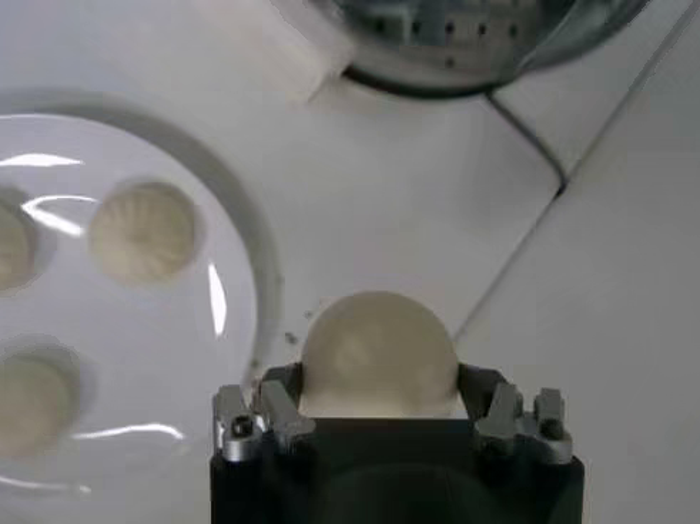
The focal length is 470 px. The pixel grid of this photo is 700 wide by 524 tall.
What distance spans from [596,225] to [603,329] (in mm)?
133

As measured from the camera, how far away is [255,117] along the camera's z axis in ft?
1.44

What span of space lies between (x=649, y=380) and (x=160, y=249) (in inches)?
24.90

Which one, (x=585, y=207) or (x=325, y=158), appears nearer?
(x=325, y=158)

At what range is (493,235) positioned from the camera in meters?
0.53

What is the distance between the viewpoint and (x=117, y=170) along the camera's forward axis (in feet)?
1.30

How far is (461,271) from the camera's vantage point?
20.76 inches

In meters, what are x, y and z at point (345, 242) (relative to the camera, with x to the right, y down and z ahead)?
(-0.004, -0.020, 0.486)

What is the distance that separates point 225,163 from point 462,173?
9.75 inches

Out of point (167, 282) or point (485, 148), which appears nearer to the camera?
point (167, 282)

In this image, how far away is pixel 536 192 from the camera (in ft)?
1.75

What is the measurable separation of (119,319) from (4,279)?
0.10 m

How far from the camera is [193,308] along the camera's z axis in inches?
17.53

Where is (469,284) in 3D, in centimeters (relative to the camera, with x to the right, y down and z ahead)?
(13.7, 2.5, 53.3)

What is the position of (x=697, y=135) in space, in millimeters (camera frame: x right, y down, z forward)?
(421, -153, 553)

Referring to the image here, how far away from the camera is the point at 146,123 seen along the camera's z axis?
16.32 inches

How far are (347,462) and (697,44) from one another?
2.221 ft

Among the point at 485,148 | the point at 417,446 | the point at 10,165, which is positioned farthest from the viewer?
the point at 485,148

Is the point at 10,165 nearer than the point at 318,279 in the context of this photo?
Yes

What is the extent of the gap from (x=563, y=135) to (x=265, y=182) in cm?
34.5

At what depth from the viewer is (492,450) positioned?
14.8cm

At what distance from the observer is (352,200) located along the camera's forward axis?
47.9 centimetres

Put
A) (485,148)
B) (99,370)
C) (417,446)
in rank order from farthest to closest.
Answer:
(485,148)
(99,370)
(417,446)
